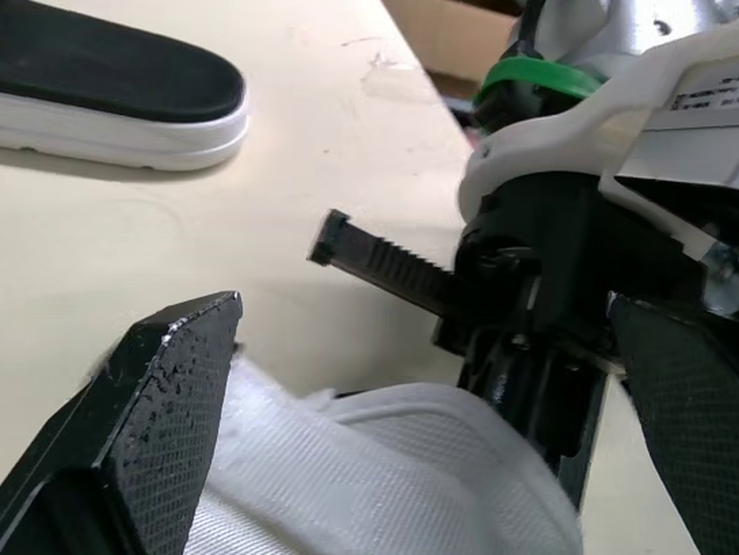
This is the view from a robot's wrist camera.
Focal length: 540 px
Q1. What's the depth of the point at x=624, y=196 in this frame? Round it.
A1. 4 in.

Q2. For my depth test, please say which of the point at x=208, y=158 and the point at x=568, y=339 is the farther object.
A2. The point at x=208, y=158.

Q3. Compute the depth of the white strap near x=387, y=483 in camera coordinates. Round it.
A3. 5 in.

Q4. In terms of distance to the camera, which is greater: the point at x=722, y=69 or the point at x=396, y=520?
A4. The point at x=396, y=520.

Q5. The point at x=282, y=422 closer than 12 in to the lens? Return a boolean.
A5. True

